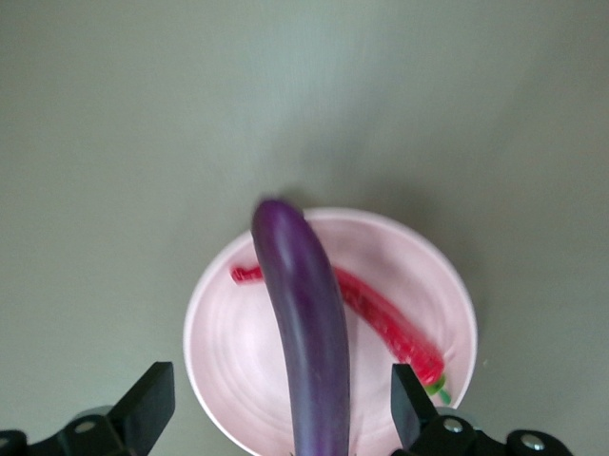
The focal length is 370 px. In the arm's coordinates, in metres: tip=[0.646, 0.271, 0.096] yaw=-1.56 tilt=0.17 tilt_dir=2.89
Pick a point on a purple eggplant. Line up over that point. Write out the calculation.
Purple eggplant: at (295, 263)
Going straight down, the gripper lands at: (292, 321)
Gap right in the image ≈ 0.002 m
Gap up in the image ≈ 0.034 m
Image right, in the arm's axes = (cos(yaw), sin(yaw)) = (cos(-1.56), sin(-1.56)) = (0.011, -1.000)
Image up, in the arm's axes = (-sin(yaw), cos(yaw)) = (1.000, 0.011)
Move = gap right × image right + gap up × image up = 0.002 × (0.011, -1.000) + 0.034 × (1.000, 0.011) = (0.034, -0.002) m
Target = tip + move = (0.646, 0.271) + (0.034, -0.002) = (0.680, 0.269) m
Length of the move = √(0.034² + (-0.002)²) = 0.034 m
Lined up to begin with (within 0.02 m)? 0.034 ≥ 0.02, so no
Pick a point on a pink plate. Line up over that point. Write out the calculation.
Pink plate: at (233, 353)
Going straight down, the gripper lands at: (292, 321)
Gap right in the image ≈ -0.050 m
Gap up in the image ≈ -0.053 m
Image right, in the arm's axes = (cos(yaw), sin(yaw)) = (cos(-1.56), sin(-1.56)) = (0.011, -1.000)
Image up, in the arm's axes = (-sin(yaw), cos(yaw)) = (1.000, 0.011)
Move = gap right × image right + gap up × image up = -0.050 × (0.011, -1.000) + (-0.053) × (1.000, 0.011) = (-0.054, 0.049) m
Target = tip + move = (0.646, 0.271) + (-0.054, 0.049) = (0.592, 0.320) m
Length of the move = √((-0.054)² + 0.049²) = 0.073 m
Lined up to begin with (within 0.02 m)? 0.073 ≥ 0.02, so no
